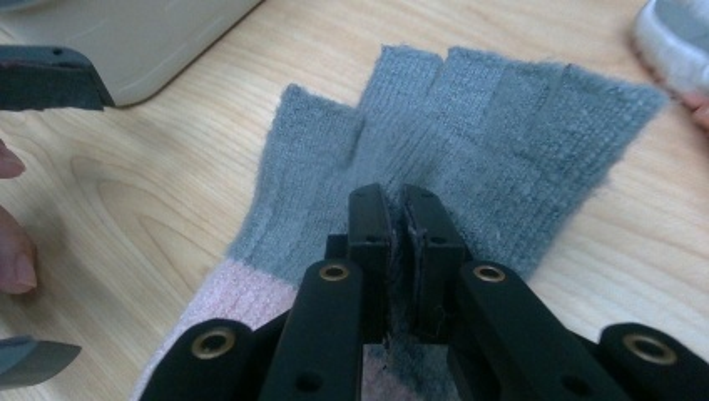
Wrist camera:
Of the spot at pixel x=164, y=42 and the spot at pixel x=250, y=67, the spot at pixel x=250, y=67 is lower.
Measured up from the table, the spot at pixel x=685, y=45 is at 23 mm.
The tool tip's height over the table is 57 mm.
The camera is 160 mm above the table.
